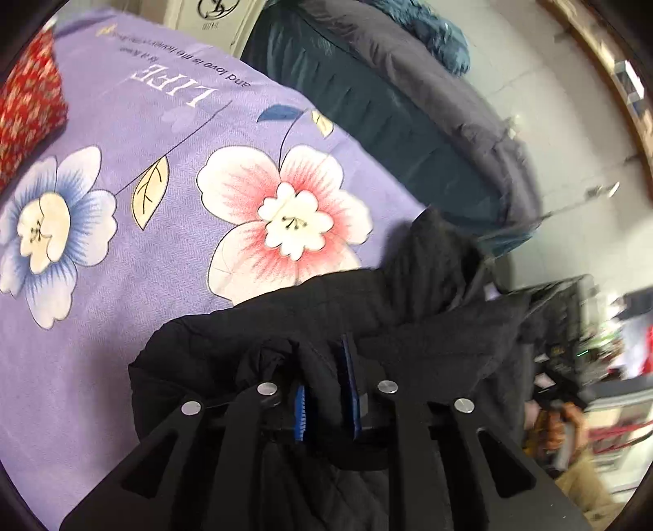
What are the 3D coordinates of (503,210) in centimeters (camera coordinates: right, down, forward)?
(52.6, -19.5, 59.7)

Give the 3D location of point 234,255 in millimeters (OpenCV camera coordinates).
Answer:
(-67, -14, 173)

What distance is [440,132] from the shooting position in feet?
1.963

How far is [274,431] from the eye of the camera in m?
0.066

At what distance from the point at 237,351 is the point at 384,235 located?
19.7cm

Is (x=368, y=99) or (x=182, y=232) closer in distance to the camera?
(x=182, y=232)

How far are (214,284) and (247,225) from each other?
53 mm

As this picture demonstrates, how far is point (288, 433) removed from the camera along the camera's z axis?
6.6cm

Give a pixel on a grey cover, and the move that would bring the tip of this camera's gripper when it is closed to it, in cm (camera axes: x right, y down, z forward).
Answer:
(442,94), offset (34.2, -56.7, 40.9)

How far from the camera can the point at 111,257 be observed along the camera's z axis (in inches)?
4.94

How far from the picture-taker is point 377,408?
0.073m

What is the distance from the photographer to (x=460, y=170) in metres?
0.624

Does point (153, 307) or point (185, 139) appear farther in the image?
point (185, 139)

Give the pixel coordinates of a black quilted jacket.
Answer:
(407, 302)

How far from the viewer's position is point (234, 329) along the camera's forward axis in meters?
0.142

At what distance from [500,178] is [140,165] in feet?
2.520

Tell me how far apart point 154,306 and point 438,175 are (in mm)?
794

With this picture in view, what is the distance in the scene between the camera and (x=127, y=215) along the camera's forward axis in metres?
0.136

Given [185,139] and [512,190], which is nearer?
[185,139]

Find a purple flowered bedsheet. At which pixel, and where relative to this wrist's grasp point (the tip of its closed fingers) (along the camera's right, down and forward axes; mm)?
(122,253), offset (-142, -50, 0)

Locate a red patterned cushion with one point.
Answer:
(25,102)
